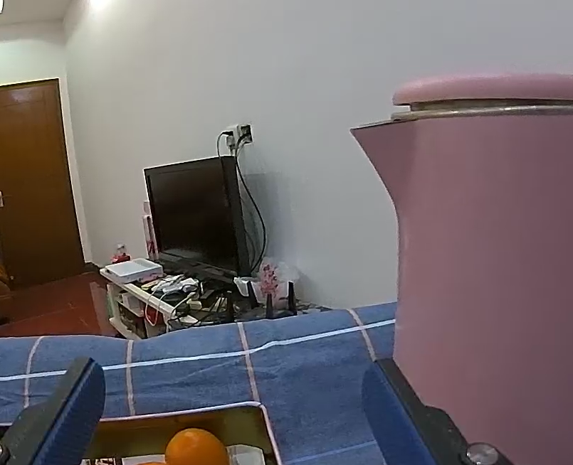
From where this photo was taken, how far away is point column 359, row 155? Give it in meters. 1.27 m
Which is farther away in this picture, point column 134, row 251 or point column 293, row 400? Point column 134, row 251
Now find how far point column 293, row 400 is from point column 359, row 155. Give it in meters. 1.06 m
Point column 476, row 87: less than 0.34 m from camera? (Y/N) Y
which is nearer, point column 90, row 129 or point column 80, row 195 Point column 90, row 129
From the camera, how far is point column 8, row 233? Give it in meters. 3.73 m
